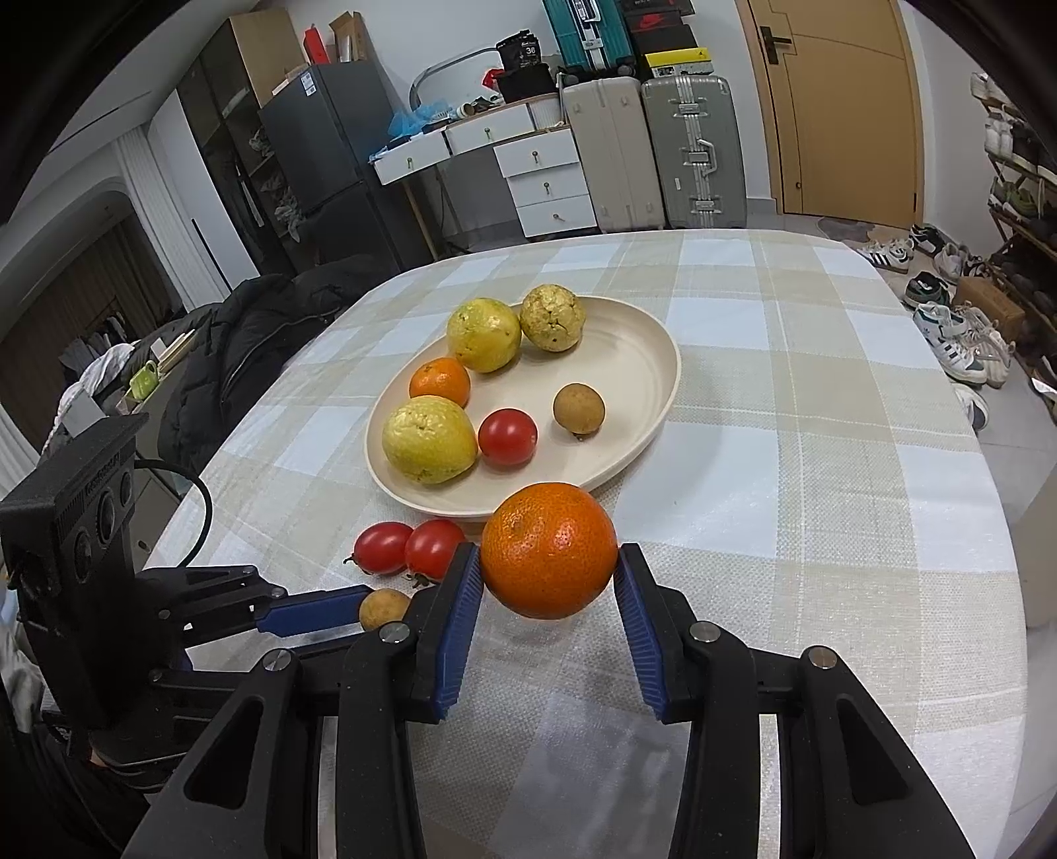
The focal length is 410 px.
[INFO] d(the wrinkled yellow fruit near (427, 439), the plate near (625, 353)): 15.0 cm
[INFO] object width the wrinkled yellow fruit near (427, 439): 4.9 cm
[INFO] farther from camera (the dark jacket near (273, 314) vs the plate near (625, 353)): the dark jacket
